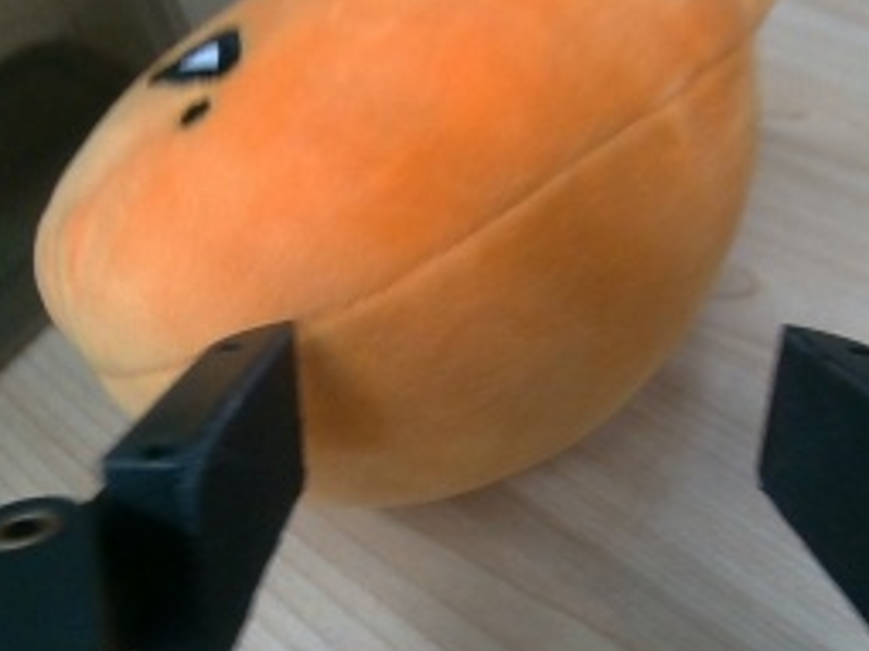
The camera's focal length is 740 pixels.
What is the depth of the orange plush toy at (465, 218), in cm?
11.8
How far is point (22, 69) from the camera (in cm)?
29.1
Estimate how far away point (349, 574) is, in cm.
17.3
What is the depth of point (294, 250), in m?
0.11
